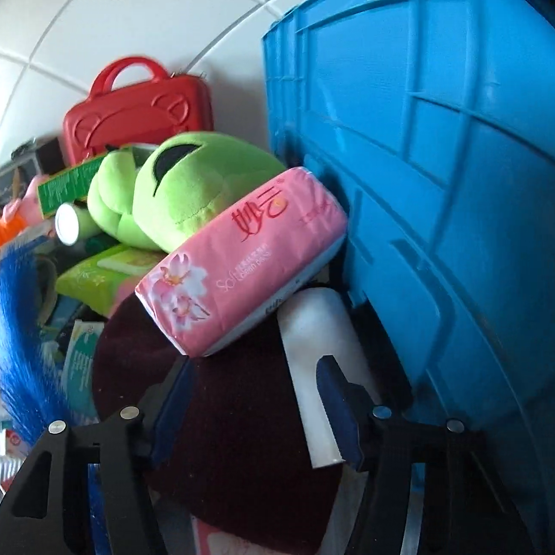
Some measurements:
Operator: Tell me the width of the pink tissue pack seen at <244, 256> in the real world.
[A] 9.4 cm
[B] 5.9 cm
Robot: B
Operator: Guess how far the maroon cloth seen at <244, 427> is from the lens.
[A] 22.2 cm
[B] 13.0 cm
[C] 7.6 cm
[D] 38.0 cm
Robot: B
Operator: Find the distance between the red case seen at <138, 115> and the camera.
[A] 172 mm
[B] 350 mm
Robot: B
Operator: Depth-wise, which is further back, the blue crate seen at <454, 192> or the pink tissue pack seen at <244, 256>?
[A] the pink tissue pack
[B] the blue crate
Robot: A
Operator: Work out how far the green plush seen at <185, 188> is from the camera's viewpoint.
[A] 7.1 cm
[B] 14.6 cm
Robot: B
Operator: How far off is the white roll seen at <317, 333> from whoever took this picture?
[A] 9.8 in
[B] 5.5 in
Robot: B
